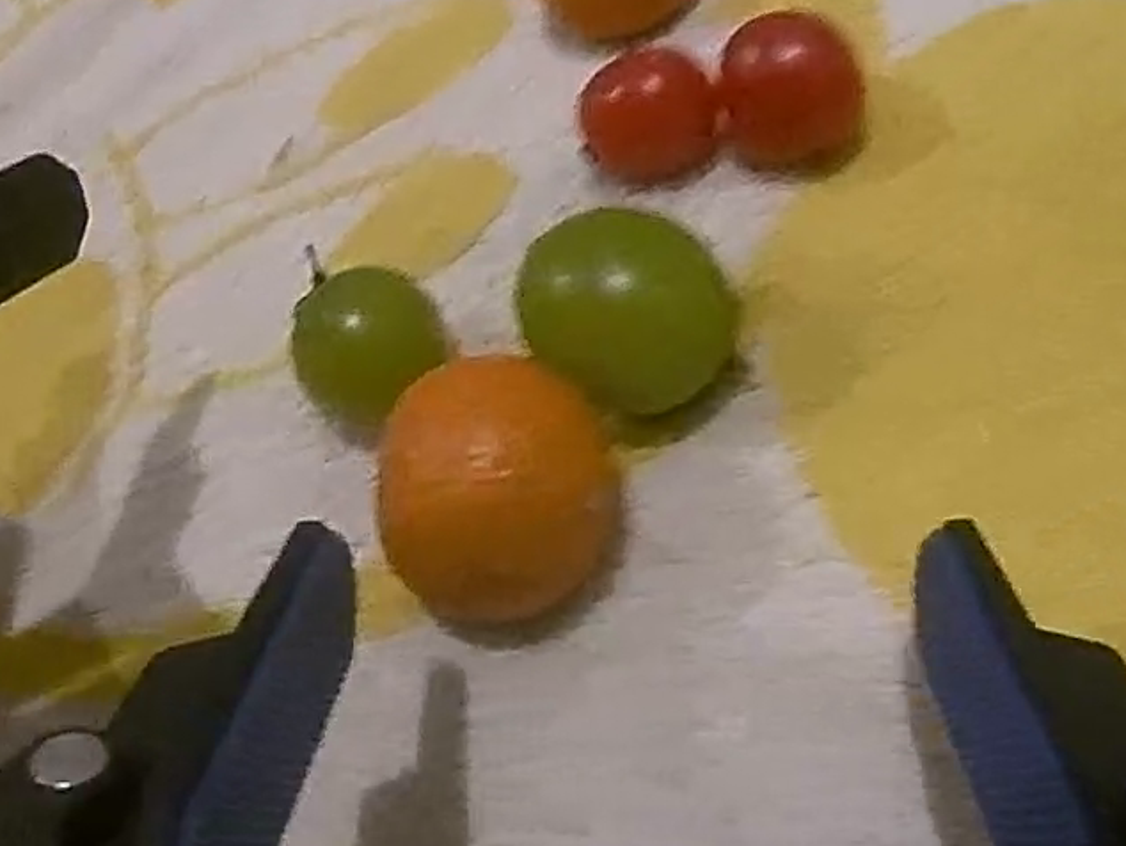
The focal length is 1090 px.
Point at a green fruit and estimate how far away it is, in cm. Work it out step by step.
Pixel: (622, 294)
Edge pixels: (539, 238), (718, 374)
Span in pixels = sqrt((718 - 539)**2 + (374 - 238)**2) = 225 px
Actual span ~ 3.5 cm
Depth = focal length * actual span / span in pixels = 1090 * 3.5 / 225 = 17.0 cm
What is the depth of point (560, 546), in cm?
14.5
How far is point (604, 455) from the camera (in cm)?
15.3
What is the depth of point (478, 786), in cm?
14.6
